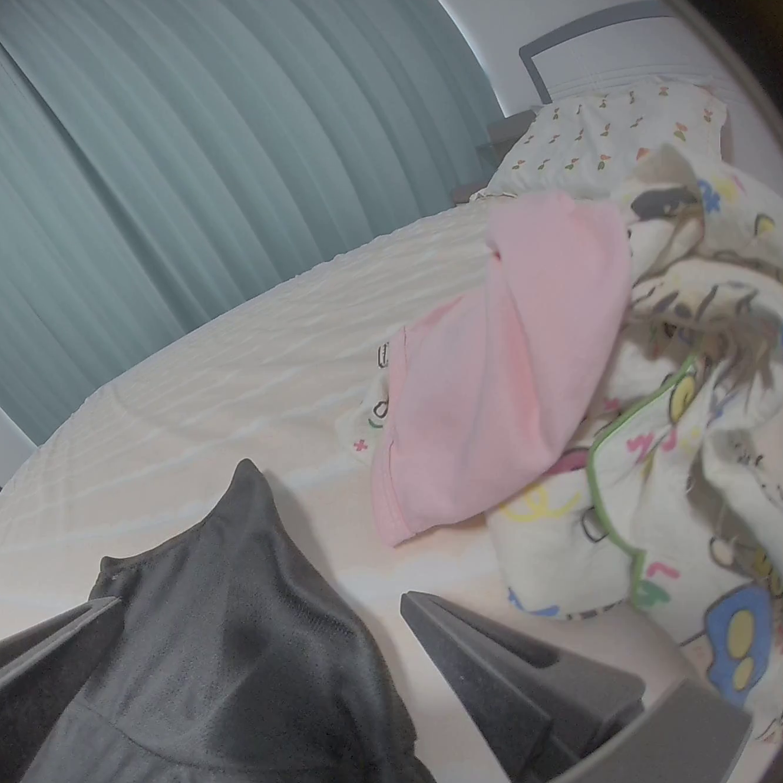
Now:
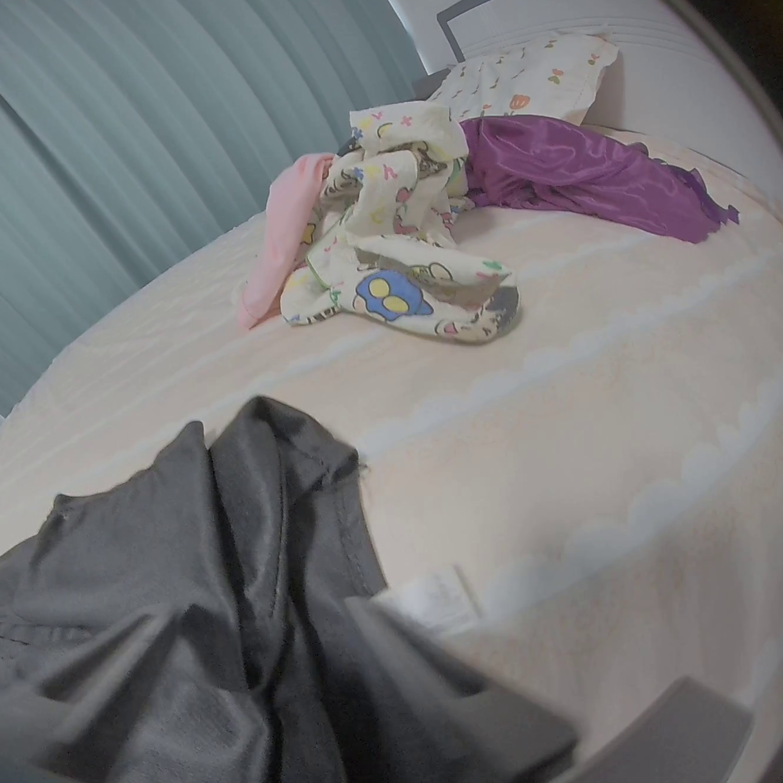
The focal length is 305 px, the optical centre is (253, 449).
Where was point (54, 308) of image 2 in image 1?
[94, 341]
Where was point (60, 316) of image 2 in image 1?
[99, 350]
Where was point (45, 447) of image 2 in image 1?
[35, 572]
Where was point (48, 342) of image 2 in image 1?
[85, 375]
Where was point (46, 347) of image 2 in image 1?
[82, 380]
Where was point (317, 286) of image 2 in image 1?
[597, 529]
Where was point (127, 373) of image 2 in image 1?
[148, 505]
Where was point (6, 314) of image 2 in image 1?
[45, 341]
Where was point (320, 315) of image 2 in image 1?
[593, 611]
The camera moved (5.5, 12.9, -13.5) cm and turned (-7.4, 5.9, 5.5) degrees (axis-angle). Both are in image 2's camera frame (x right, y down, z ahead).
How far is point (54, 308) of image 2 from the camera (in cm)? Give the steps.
Match in image 1: (94, 341)
Lens distortion: too large to triangulate
Estimated depth: about 148.9 cm
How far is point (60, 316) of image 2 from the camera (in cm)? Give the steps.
Match in image 1: (99, 350)
Lens distortion: too large to triangulate
Estimated depth: about 153.4 cm
